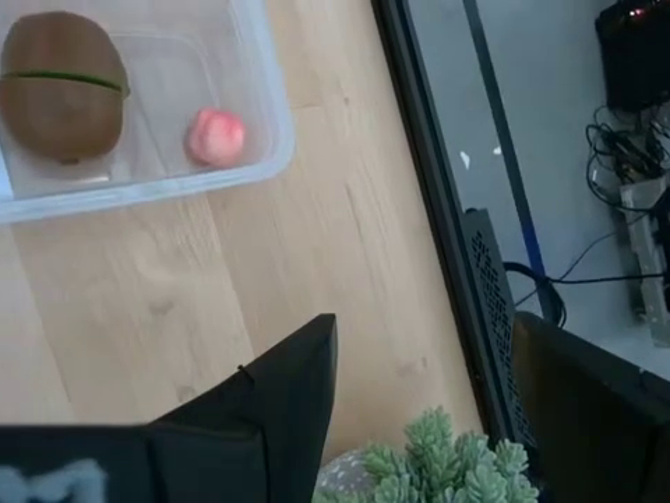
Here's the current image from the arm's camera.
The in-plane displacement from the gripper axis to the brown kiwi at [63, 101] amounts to 5.7 inches to the left and 2.0 inches up.
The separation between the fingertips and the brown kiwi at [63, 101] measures 7.4 inches.
